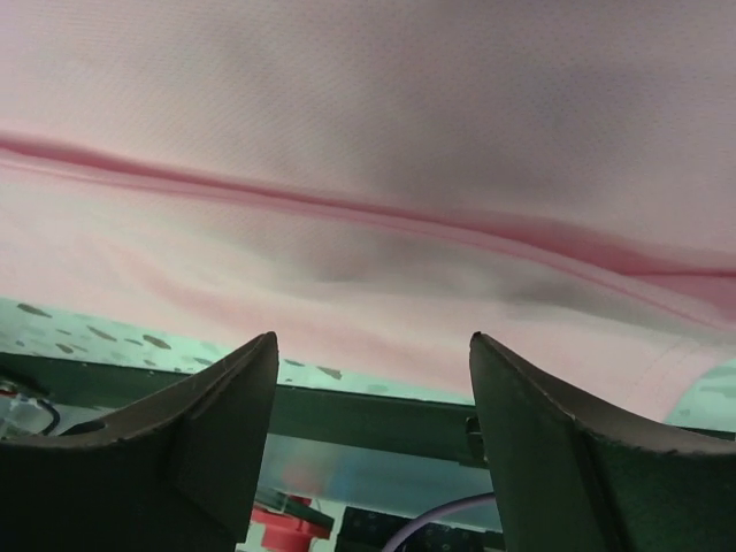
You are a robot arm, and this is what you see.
The distance from the camera to point column 403, row 211 comes out to 13.2 centimeters.
As for point column 289, row 54 and point column 308, row 342, the farther away is point column 308, row 342.
The depth gap between point column 230, row 56 and the farther point column 53, row 223 is 7.8 centimeters.
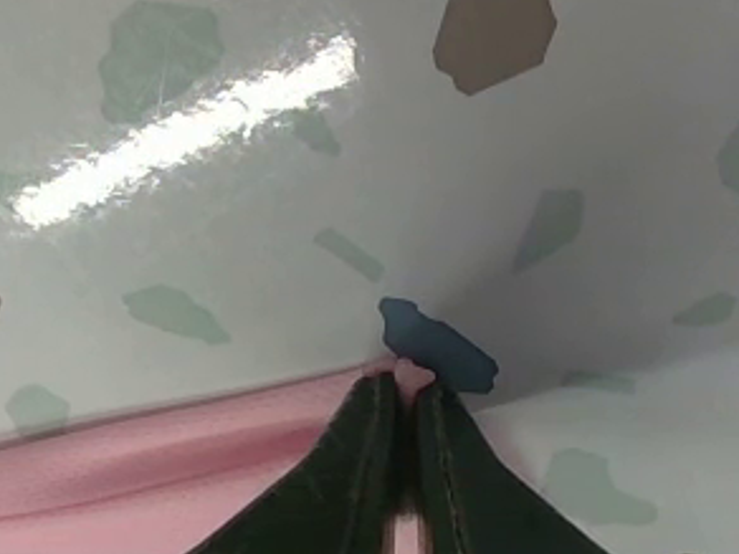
The distance from the camera to point column 666, row 383 comes out to 14.1 centimeters.
As for point column 401, row 459 and point column 135, row 137, the farther away is point column 135, row 137.
The depth gap between point column 44, row 142 and the farther point column 72, row 428 is 3.6 centimeters.
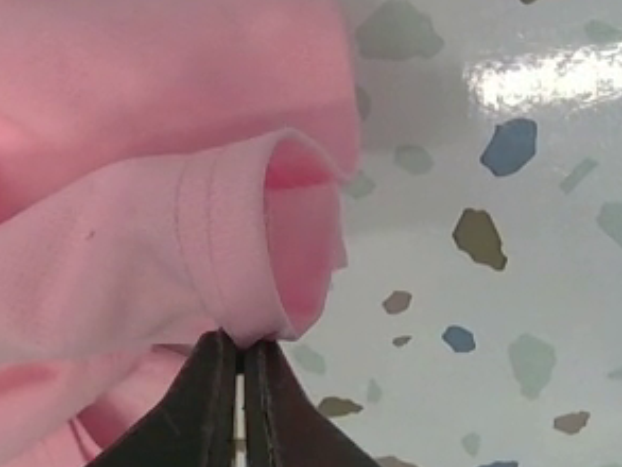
The distance from the camera to point column 228, row 26 comes out to 19.3 centimeters.
